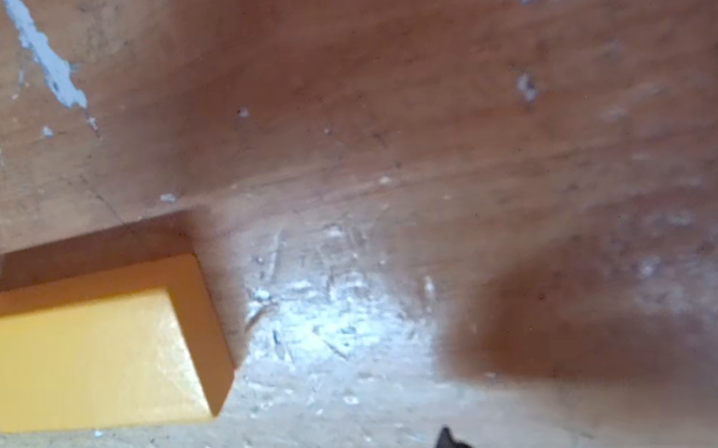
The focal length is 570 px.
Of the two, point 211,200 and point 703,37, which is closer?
point 703,37

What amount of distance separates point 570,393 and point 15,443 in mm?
143

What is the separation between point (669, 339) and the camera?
117 millimetres

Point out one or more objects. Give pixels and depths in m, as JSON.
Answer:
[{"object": "orange block", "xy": [96, 345], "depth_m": 0.114}]

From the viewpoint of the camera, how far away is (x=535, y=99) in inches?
4.08

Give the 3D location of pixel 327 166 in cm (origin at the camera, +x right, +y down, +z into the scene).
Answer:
(-0.7, -1.1, 11.2)

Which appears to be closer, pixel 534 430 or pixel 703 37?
pixel 703 37

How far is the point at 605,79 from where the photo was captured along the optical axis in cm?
10.2

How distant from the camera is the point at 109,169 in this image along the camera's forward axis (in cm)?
11.8

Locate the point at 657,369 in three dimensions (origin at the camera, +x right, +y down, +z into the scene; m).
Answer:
(0.048, 0.022, 0.119)

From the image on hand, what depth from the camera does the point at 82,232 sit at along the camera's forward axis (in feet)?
0.412

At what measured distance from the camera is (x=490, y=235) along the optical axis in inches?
4.47

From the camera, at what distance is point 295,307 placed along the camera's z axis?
12.5 cm

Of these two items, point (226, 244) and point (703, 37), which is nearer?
point (703, 37)

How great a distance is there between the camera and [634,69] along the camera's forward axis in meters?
0.101

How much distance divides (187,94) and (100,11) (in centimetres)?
2.4

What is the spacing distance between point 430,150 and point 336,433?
0.064 metres
